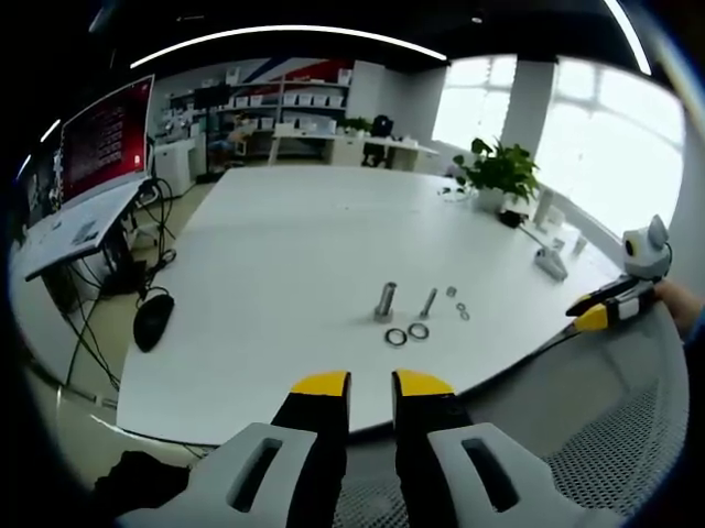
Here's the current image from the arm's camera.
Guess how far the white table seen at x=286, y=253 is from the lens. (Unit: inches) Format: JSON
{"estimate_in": 18.6}
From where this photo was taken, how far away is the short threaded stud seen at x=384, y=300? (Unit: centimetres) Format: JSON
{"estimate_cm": 34.7}
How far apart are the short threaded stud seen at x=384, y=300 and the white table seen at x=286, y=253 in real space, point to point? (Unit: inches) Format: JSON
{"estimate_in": 9.7}
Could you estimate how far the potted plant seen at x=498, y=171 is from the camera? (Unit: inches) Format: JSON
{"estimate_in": 33.1}
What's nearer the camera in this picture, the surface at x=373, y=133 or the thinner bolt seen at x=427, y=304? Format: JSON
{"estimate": "thinner bolt seen at x=427, y=304"}
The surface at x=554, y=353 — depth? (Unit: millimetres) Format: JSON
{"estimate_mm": 339}
